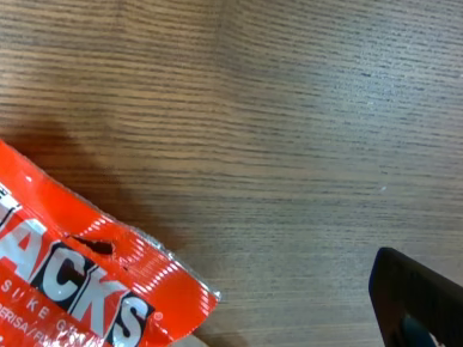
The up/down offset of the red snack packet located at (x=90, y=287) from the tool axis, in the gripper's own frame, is 4 cm down.
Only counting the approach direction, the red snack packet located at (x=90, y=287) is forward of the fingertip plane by 3 cm.
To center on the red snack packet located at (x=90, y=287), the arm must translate left.
